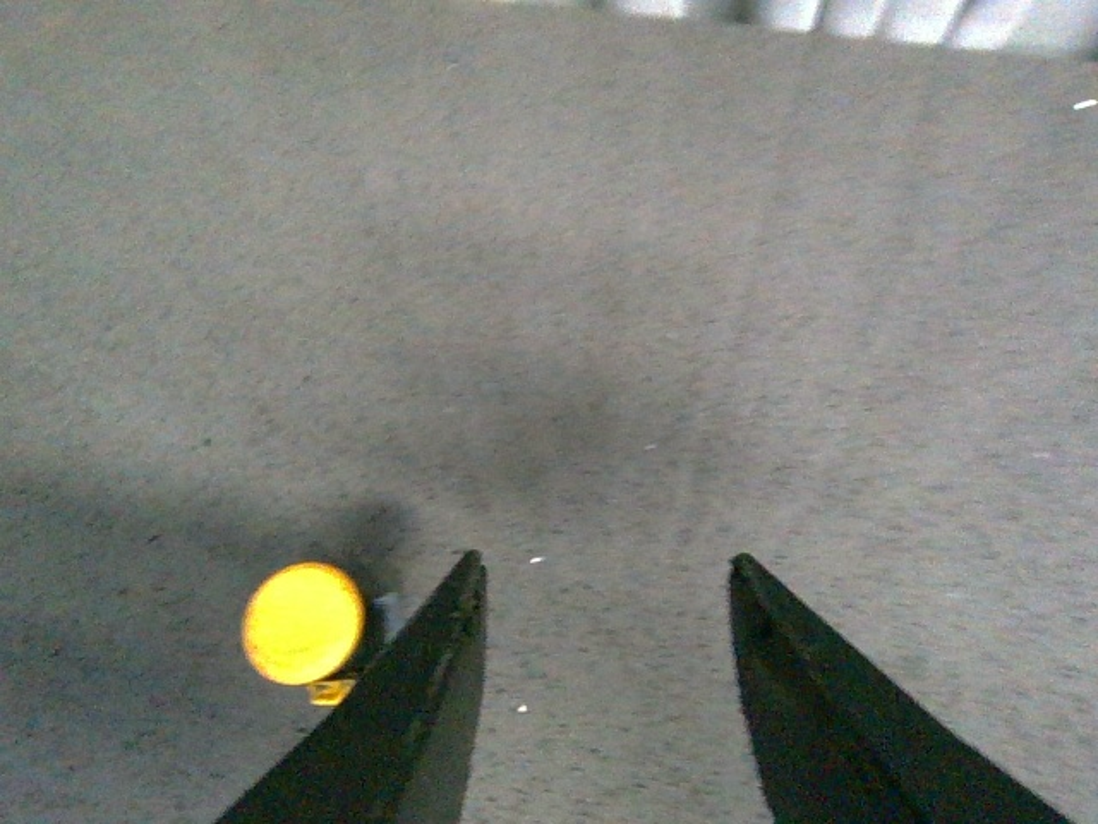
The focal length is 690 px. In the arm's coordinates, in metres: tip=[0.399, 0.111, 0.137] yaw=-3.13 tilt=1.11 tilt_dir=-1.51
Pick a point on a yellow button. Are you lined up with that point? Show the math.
Yellow button: at (306, 613)
Going straight down, the gripper lands at: (614, 749)
Offset right in the picture ≈ -0.096 m
Offset up in the picture ≈ 0.030 m
Picture right, in the arm's axes = (cos(yaw), sin(yaw)) = (cos(-3.13), sin(-3.13)) = (-1.000, -0.012)
Picture up, in the arm's axes = (-sin(yaw), cos(yaw)) = (0.012, -1.000)
Move = offset right × picture right + offset up × picture up = -0.096 × (-1.000, -0.012) + 0.030 × (0.012, -1.000) = (0.096, -0.029) m
Target = tip + move = (0.399, 0.111) + (0.096, -0.029) = (0.495, 0.082) m
Length of the move = √(0.096² + (-0.029)²) = 0.100 m
Lined up (within 0.02 m)? 0.100 ≥ 0.02, so no
